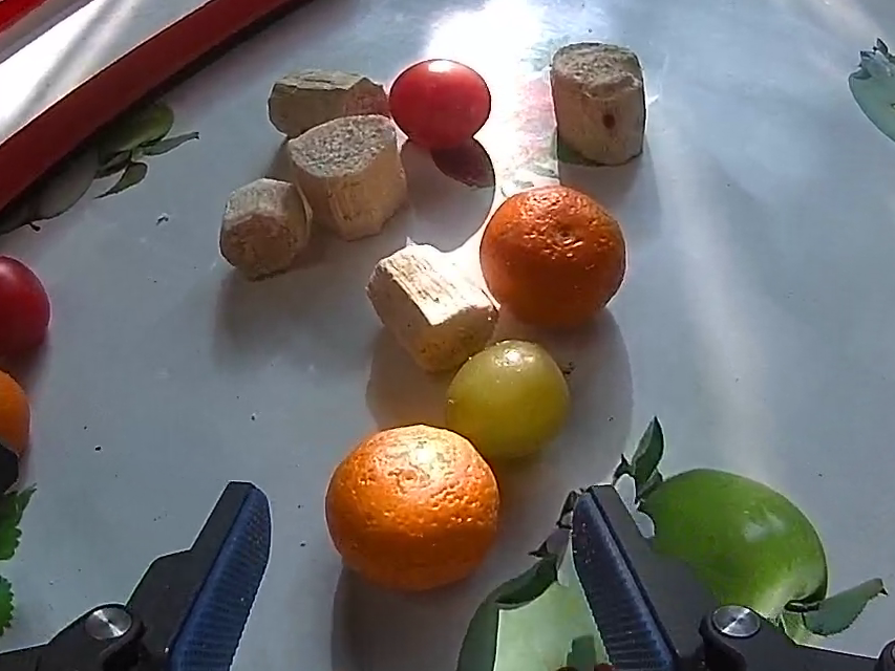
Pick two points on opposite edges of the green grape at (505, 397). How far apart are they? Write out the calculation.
Actual size ≈ 2.5 cm
Edge pixels: (468, 360), (549, 441)
Size in pixels = √((549 − 468)² + (441 − 360)²) = 115 px
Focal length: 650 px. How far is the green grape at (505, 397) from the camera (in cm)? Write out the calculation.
Depth = focal length × actual size / size in pixels = 650 × 2.5 / 115 = 14.1 cm
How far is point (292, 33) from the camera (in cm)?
27.8
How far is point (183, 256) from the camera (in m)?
0.201
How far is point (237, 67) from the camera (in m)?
0.266
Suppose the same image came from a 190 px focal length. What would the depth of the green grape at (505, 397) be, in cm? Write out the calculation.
Depth = focal length × actual size / size in pixels = 190 × 2.5 / 115 = 4.1 cm
